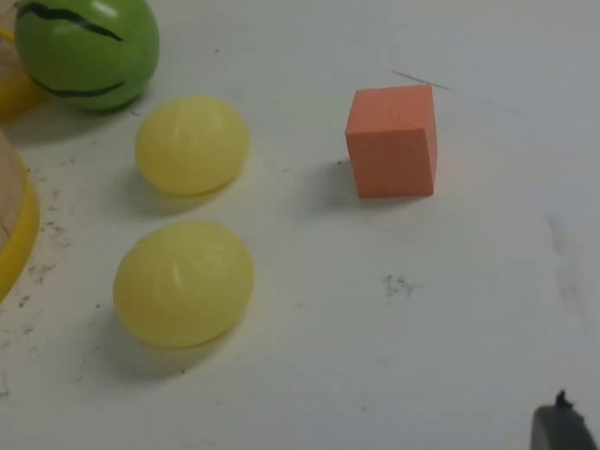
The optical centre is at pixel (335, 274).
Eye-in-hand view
position of the pale yellow dome-shaped bun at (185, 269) wrt camera, x right, y down, z forward, units centimetres?
(-5.5, -0.2, 29.0)
